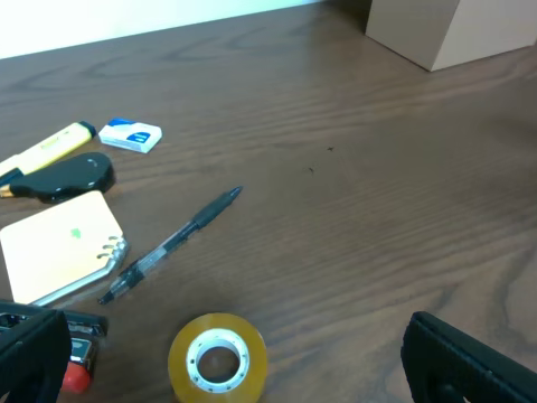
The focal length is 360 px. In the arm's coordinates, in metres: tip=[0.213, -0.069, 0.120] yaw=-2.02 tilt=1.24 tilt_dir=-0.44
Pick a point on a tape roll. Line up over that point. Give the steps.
Tape roll: at (219, 330)
Where the gripper would land: below the image
Offset right in the image: about -0.009 m
Offset up in the image: about 0.053 m
Image right, in the arm's axes = (cos(yaw), sin(yaw)) = (cos(-2.02), sin(-2.02)) = (-0.434, -0.901)
Image up, in the arm's axes = (-sin(yaw), cos(yaw)) = (0.901, -0.434)
Move = offset right * image right + offset up * image up = -0.009 * (-0.434, -0.901) + 0.053 * (0.901, -0.434) = (0.052, -0.015) m
Target = tip + move = (0.213, -0.069) + (0.052, -0.015) = (0.265, -0.084) m
Length of the move = sqrt(0.052^2 + (-0.015)^2) = 0.054 m
Lined up already (within 0.02 m)? 0.054 >= 0.02, so no
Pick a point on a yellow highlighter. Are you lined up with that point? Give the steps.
Yellow highlighter: at (27, 161)
Where the gripper would land: below the image
Offset right in the image: about -0.191 m
Offset up in the image: about 0.215 m
Image right, in the arm's axes = (cos(yaw), sin(yaw)) = (cos(-2.02), sin(-2.02)) = (-0.434, -0.901)
Image up, in the arm's axes = (-sin(yaw), cos(yaw)) = (0.901, -0.434)
Move = offset right * image right + offset up * image up = -0.191 * (-0.434, -0.901) + 0.215 * (0.901, -0.434) = (0.277, 0.079) m
Target = tip + move = (0.213, -0.069) + (0.277, 0.079) = (0.490, 0.010) m
Length of the move = sqrt(0.277^2 + 0.079^2) = 0.288 m
Lined up (within 0.02 m)? 0.288 >= 0.02, so no
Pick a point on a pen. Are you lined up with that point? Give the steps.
Pen: at (139, 268)
Where the gripper would land: below the image
Offset right in the image: about -0.069 m
Offset up in the image: about 0.106 m
Image right, in the arm's axes = (cos(yaw), sin(yaw)) = (cos(-2.02), sin(-2.02)) = (-0.434, -0.901)
Image up, in the arm's axes = (-sin(yaw), cos(yaw)) = (0.901, -0.434)
Move = offset right * image right + offset up * image up = -0.069 * (-0.434, -0.901) + 0.106 * (0.901, -0.434) = (0.125, 0.016) m
Target = tip + move = (0.213, -0.069) + (0.125, 0.016) = (0.338, -0.053) m
Length of the move = sqrt(0.125^2 + 0.016^2) = 0.126 m
Lined up (within 0.02 m)? 0.126 >= 0.02, so no
